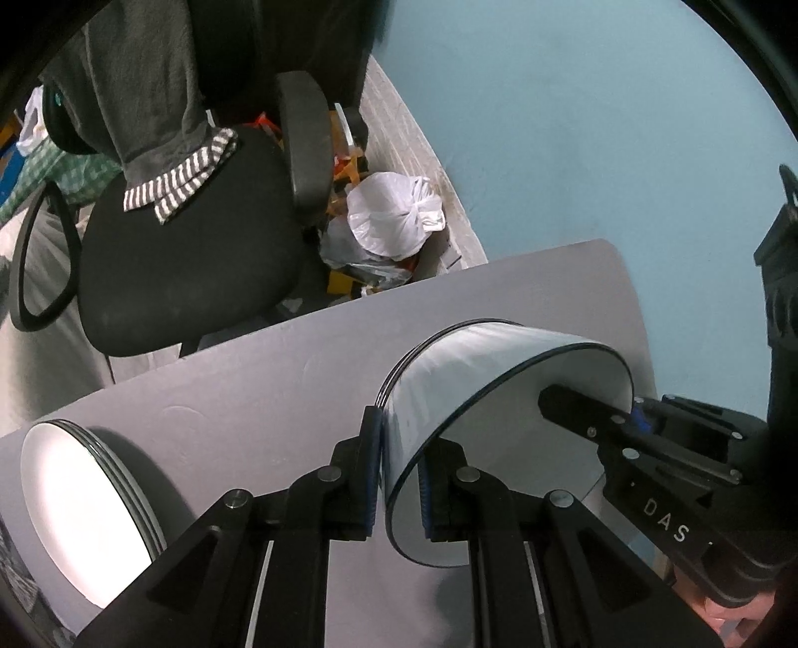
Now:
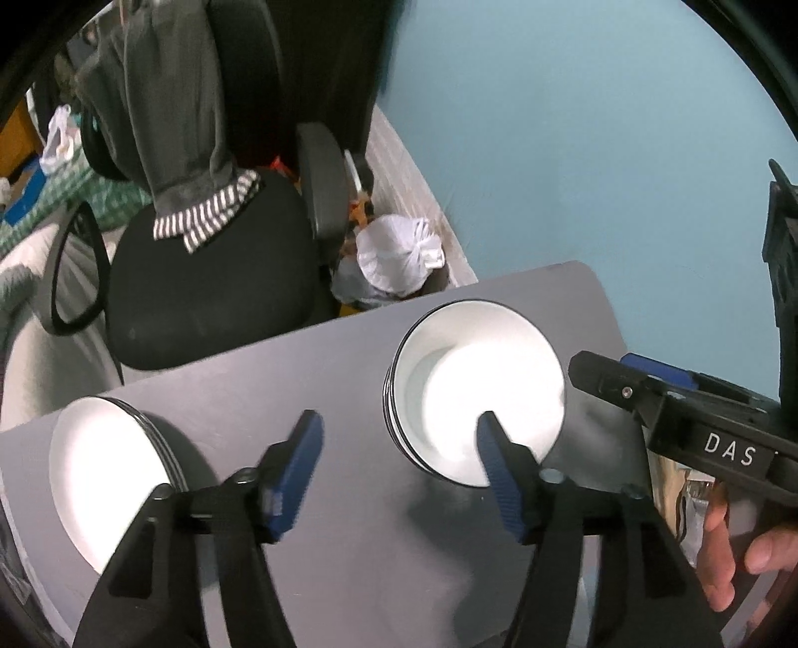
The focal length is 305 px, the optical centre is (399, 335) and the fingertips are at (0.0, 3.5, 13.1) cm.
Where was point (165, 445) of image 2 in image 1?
[124, 474]
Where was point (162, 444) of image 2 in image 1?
[120, 474]
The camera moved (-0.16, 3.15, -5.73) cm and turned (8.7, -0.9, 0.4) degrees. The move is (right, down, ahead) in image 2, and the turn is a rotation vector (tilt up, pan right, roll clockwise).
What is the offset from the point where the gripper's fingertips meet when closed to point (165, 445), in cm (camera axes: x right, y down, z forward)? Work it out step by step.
In image 1: (124, 474)
Lens distortion: too large to triangulate
Depth ≈ 17.3 cm
Right of the camera ≈ -18.0 cm
Down from the camera ≈ 8.5 cm
Offset = (right, down, depth) − fingertips = (-18.0, 8.5, 17.3) − (0.0, 3.5, 13.1) = (-18.0, 5.0, 4.2) cm
Between the fingers? no
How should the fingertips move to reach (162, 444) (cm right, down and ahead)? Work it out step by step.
In image 1: (120, 474)
Lens distortion: too large to triangulate
Depth ≈ 17.0 cm
Right of the camera ≈ -18.1 cm
Down from the camera ≈ 8.4 cm
Offset = (right, down, depth) − fingertips = (-18.1, 8.4, 17.0) − (0.0, 3.5, 13.1) = (-18.1, 4.9, 3.9) cm
Between the fingers? no
